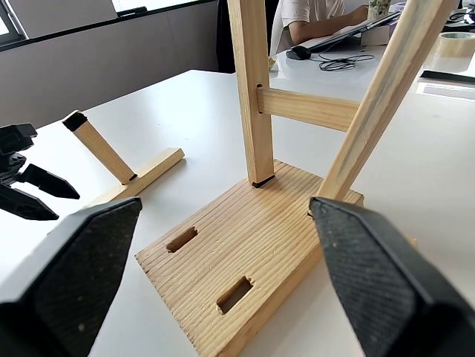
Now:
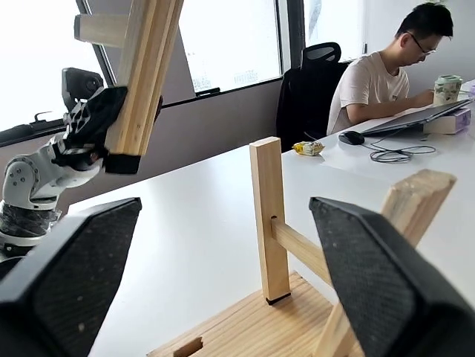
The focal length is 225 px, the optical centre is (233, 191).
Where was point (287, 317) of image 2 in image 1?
[276, 193]
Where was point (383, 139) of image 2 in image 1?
[327, 52]
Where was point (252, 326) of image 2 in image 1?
[244, 206]
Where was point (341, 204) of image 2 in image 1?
on the gripper
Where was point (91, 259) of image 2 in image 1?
on the gripper
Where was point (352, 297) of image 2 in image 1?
on the gripper
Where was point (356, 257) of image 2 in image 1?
on the gripper
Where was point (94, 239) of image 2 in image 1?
on the gripper
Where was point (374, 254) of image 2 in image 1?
on the gripper
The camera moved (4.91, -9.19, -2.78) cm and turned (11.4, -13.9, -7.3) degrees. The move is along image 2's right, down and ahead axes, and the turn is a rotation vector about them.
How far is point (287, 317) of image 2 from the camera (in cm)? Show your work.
Same point in image 1: (276, 193)
Lens distortion: small
Without the rotation = (276, 193) rotated by (-11.4, 13.9, 7.3) degrees = (335, 250)
Shift in y = 250 - 317 = -67 px
Pixels from centre = 250 - 191 = 59 px
Depth = (focal length * move down - pixels from centre * move ahead) / shift = (225 * (-9.19) - 59 * (-2.78)) / (-67) = (-2067.75 - (-164.02)) / (-67) = -1903.73 / (-67) = 28.4 cm
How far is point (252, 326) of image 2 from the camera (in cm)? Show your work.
Same point in image 1: (244, 206)
Lens distortion: small
Without the rotation = (244, 206) rotated by (-11.4, 13.9, 7.3) degrees = (297, 259)
Shift in y = 259 - 326 = -67 px
Pixels from centre = 259 - 191 = 68 px
Depth = (focal length * move down - pixels from centre * move ahead) / shift = (225 * (-9.19) - 68 * (-2.78)) / (-67) = (-2067.75 - (-189.04)) / (-67) = -1878.71 / (-67) = 28.0 cm
